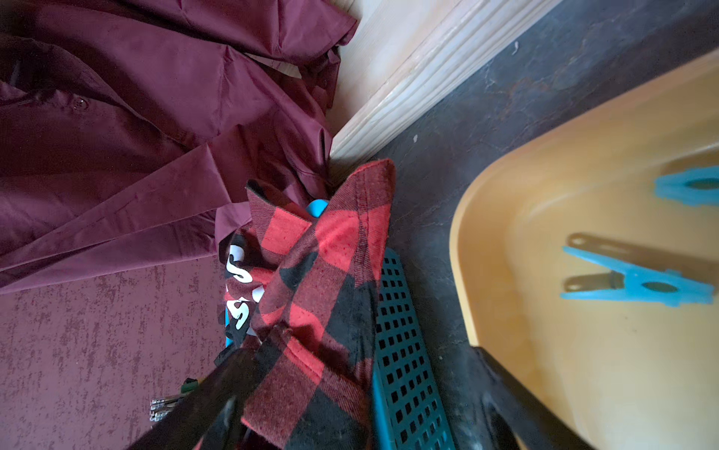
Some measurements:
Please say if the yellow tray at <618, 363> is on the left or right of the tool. right
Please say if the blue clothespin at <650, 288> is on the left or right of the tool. right
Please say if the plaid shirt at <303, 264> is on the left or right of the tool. left
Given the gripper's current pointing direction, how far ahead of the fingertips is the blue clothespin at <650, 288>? approx. 4.0 centimeters
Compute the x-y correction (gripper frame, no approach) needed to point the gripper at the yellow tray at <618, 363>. right 14.6 centimeters / down 4.2 centimeters
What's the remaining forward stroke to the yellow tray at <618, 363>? approx. 3.1 centimeters
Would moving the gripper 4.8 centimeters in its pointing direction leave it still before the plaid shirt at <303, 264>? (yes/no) yes
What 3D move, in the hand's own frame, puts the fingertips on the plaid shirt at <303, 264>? left 3.9 centimeters / down 2.1 centimeters / forward 8.7 centimeters
